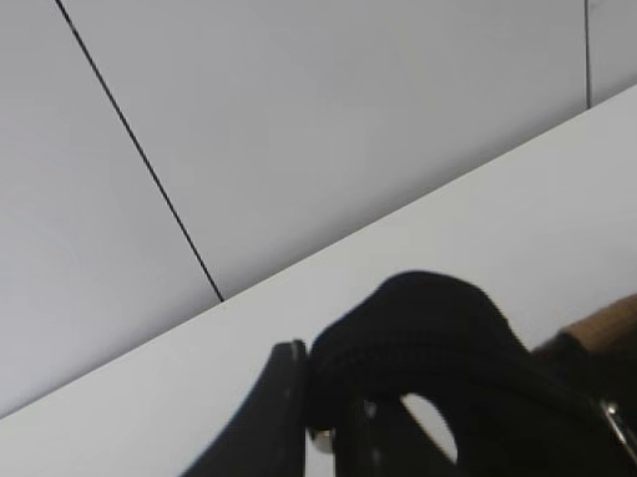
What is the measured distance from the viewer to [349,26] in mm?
455

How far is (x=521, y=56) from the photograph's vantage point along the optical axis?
54.1 cm

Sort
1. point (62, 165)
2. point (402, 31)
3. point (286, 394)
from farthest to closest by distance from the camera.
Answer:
point (402, 31)
point (62, 165)
point (286, 394)

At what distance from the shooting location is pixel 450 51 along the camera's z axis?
0.506 meters

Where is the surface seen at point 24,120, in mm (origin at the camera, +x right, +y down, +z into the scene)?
(-186, -75, 386)

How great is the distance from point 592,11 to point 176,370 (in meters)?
0.472

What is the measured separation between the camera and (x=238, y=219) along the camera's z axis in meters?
0.493

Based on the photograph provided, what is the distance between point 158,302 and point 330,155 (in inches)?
7.27

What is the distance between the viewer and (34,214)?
0.418m

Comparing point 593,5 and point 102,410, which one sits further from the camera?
point 593,5

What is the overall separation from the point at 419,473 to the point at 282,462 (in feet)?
0.056

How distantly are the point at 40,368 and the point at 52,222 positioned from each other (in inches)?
5.04

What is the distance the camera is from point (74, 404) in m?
0.467

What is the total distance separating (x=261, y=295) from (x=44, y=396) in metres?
0.189

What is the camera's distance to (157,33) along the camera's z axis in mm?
397

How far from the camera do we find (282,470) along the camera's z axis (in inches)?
3.01

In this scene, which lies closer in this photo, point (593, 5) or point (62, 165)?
point (62, 165)

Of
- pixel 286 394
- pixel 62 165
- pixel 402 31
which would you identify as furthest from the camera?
pixel 402 31

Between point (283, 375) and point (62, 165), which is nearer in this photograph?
point (283, 375)

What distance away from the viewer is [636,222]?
0.439 metres

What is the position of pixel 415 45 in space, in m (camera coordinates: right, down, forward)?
(0.077, -0.154, 0.488)

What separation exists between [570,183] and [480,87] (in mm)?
117

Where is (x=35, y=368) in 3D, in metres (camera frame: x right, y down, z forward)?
(-0.219, 0.100, 0.478)
